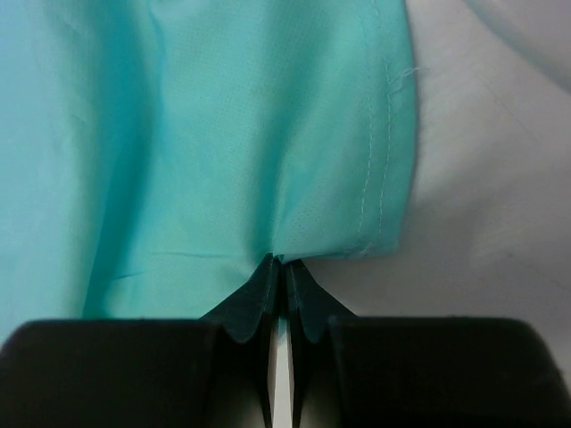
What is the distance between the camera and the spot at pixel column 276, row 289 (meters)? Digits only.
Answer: 0.112
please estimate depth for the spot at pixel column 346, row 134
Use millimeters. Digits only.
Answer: 122
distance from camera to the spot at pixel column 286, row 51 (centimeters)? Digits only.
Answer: 12.3
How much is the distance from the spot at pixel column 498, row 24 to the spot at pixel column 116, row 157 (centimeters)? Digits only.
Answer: 15.3
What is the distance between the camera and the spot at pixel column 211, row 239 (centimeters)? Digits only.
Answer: 14.8
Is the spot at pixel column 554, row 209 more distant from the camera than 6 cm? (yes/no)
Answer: Yes
